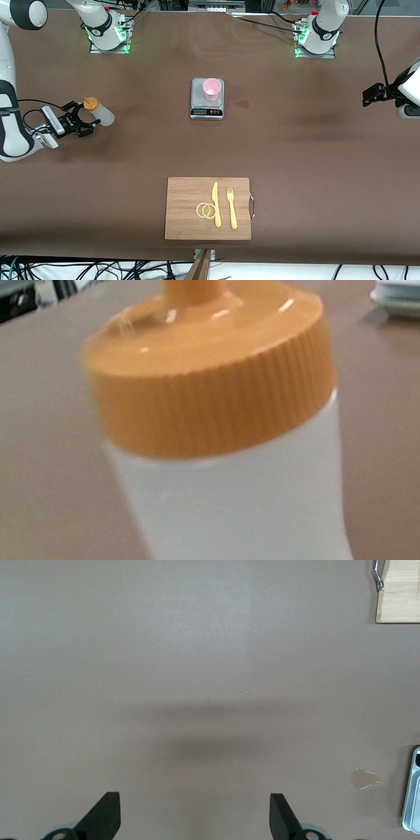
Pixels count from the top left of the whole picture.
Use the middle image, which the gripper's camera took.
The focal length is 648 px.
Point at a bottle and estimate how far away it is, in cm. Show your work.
Position in the image: (239, 525)
Opposite edges: (114, 471), (339, 426)
Size in pixels = sqrt((339 - 114)^2 + (471 - 426)^2) = 229 px
Physical size ≈ 5.7 cm
Distance = focal length * physical size / size in pixels = 648 * 5.7 / 229 = 16.1 cm
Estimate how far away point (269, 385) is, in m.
0.14
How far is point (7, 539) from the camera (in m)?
0.35
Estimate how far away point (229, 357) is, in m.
0.13
